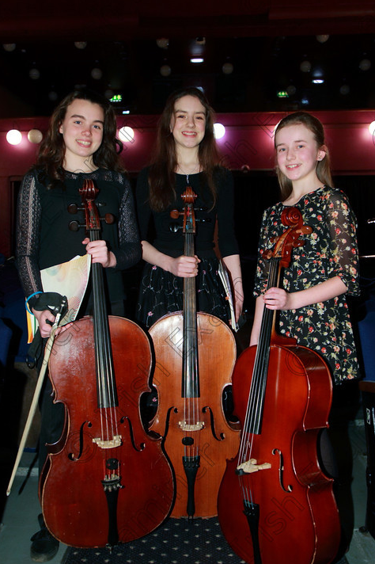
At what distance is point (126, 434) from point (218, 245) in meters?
0.88

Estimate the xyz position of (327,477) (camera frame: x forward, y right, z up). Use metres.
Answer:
(1.45, 0.41, -0.57)

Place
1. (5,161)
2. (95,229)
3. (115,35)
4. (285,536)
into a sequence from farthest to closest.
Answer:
(5,161)
(115,35)
(95,229)
(285,536)

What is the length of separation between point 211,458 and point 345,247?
2.76 ft

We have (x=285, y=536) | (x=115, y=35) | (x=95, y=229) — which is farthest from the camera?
(x=115, y=35)

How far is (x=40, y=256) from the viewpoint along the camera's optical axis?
1796 mm

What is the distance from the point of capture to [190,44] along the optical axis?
9.83 meters

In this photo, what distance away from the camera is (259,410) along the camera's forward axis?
1489 mm

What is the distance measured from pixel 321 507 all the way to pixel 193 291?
30.3 inches

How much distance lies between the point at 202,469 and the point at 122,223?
0.94 meters

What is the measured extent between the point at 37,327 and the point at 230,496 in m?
0.83

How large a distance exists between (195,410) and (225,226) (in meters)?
0.76

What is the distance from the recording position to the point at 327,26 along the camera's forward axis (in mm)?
6474

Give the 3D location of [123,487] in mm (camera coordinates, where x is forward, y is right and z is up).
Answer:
(1527, -196, -633)

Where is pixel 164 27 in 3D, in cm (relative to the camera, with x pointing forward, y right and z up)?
(669, -30, 337)

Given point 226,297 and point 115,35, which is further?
point 115,35

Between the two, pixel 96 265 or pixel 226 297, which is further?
pixel 226 297

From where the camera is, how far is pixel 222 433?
1.73 m

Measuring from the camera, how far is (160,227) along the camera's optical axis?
2006 millimetres

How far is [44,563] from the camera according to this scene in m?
1.67

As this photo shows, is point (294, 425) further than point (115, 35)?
No

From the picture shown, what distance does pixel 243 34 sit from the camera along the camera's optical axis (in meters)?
7.16

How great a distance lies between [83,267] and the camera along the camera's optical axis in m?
1.65
